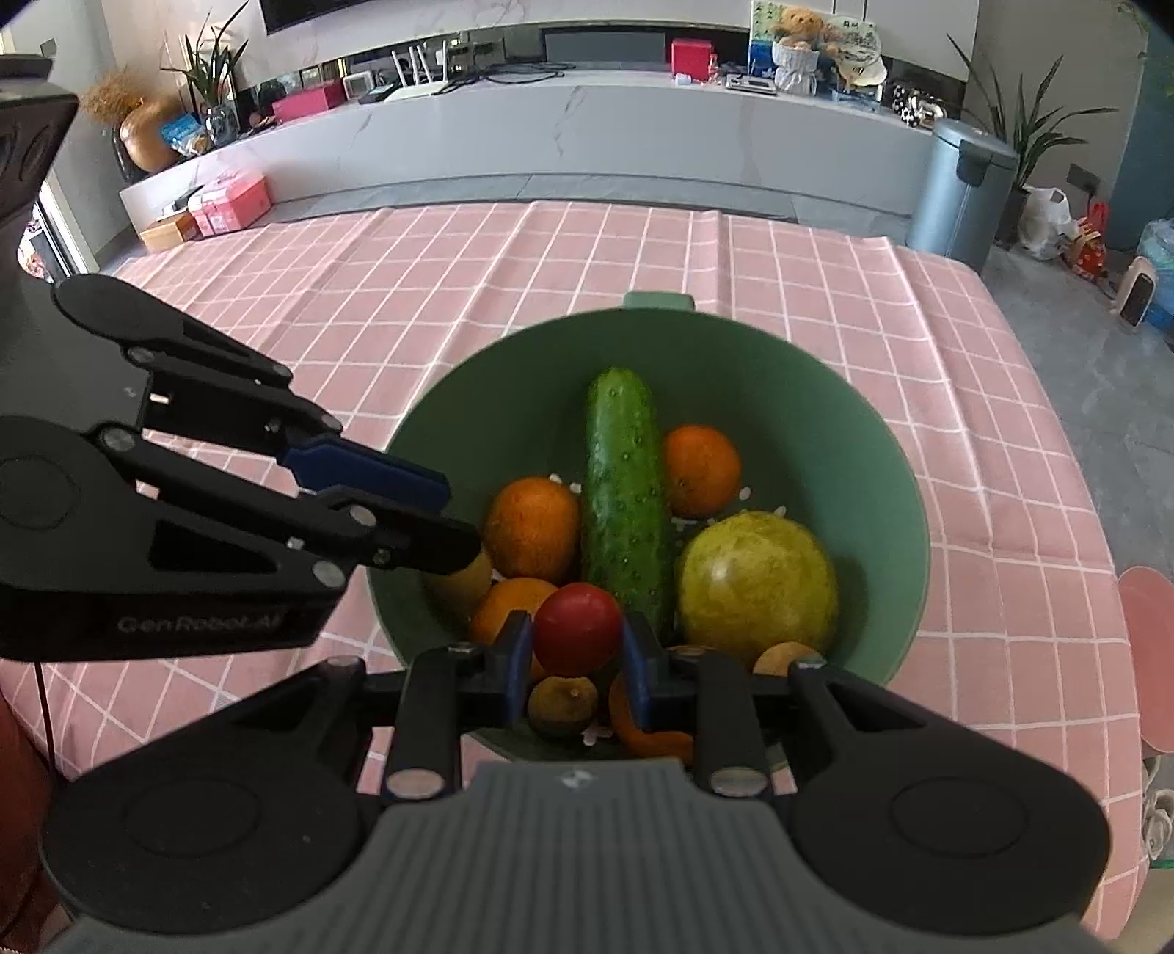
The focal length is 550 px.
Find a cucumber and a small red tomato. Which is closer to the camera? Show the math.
Cucumber: pixel (625, 508), depth ≈ 20.1 cm
Small red tomato: pixel (580, 621), depth ≈ 12.9 cm
Comparison: 12.9 < 20.1
Closer to the camera: small red tomato
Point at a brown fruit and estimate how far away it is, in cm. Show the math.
Position in the image: (532, 525)
Opposite edges: (525, 576), (538, 477)
Size in pixels = √((538 - 525)² + (576 - 477)²) = 100 px
Real size ≈ 4.0 cm
Depth = focal length · real size / size in pixels = 550 · 4.0 / 100 = 22.0 cm
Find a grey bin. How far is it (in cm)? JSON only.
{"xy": [972, 166], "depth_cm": 85.0}
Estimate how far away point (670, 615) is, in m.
0.195
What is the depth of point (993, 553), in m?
0.231
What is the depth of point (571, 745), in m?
0.166
